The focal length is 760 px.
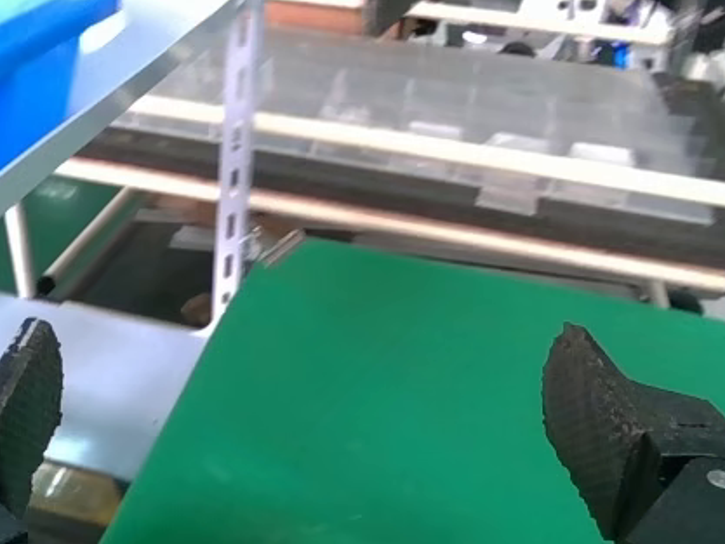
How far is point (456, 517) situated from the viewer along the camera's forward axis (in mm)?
539

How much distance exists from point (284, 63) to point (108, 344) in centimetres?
57.7

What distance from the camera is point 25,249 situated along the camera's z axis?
1183 millimetres

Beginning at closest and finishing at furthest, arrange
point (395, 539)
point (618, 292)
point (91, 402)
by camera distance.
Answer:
point (395, 539) → point (91, 402) → point (618, 292)

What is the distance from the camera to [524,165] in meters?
0.930

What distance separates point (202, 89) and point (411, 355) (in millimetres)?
557

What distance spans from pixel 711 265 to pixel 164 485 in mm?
705

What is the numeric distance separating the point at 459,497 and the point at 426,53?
910mm

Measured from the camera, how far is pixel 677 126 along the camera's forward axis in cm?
115.4

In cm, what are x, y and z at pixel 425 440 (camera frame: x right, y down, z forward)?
(4.7, 13.2, 59.6)

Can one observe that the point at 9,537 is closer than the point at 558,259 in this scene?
Yes

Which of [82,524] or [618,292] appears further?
[618,292]

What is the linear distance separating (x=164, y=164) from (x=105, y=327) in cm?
27.8

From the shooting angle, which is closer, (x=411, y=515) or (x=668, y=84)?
(x=411, y=515)

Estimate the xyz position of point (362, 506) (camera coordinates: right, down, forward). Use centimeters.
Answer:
(-0.1, 16.7, 53.3)

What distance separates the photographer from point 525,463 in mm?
593

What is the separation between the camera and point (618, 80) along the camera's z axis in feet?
4.254

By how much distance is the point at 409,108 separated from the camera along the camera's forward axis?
3.585ft

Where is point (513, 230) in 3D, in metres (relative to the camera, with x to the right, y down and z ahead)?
(0.180, -0.049, 0.954)

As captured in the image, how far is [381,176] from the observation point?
0.989 meters

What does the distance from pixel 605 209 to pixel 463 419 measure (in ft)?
1.487

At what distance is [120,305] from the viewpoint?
1.385 meters

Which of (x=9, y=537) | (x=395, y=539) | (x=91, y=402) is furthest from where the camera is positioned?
(x=91, y=402)
